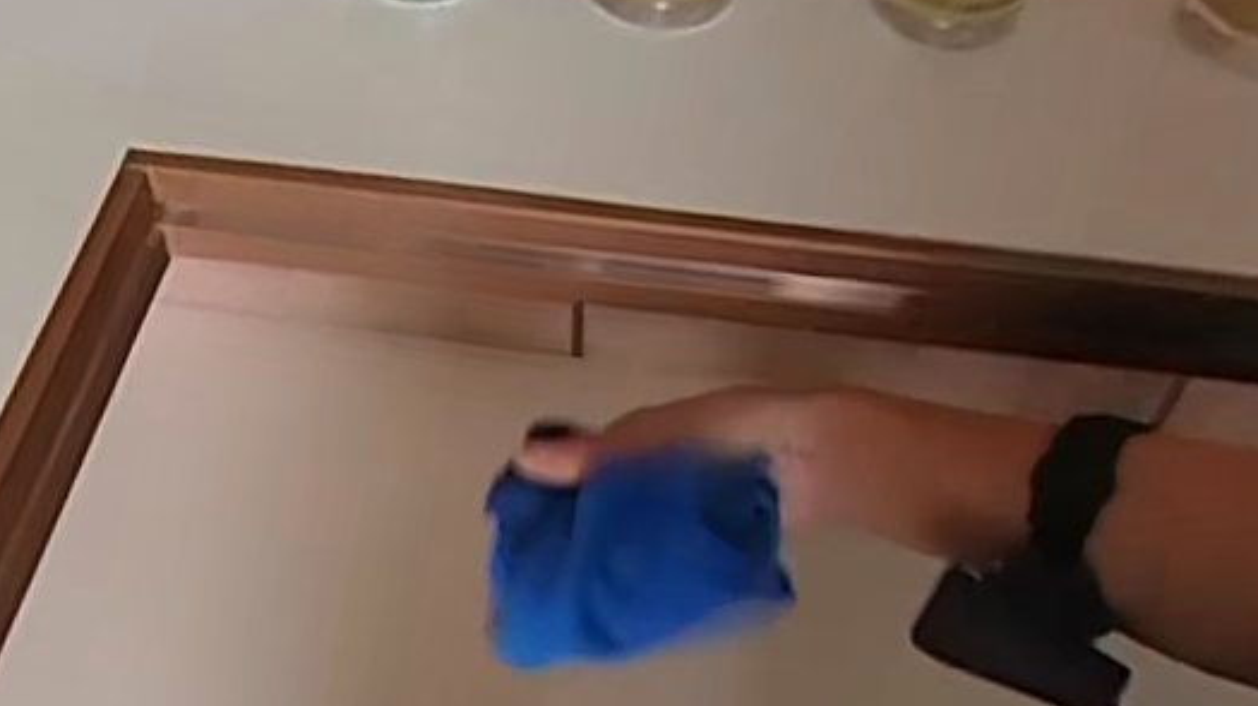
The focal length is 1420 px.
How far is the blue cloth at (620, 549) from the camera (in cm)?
57.0
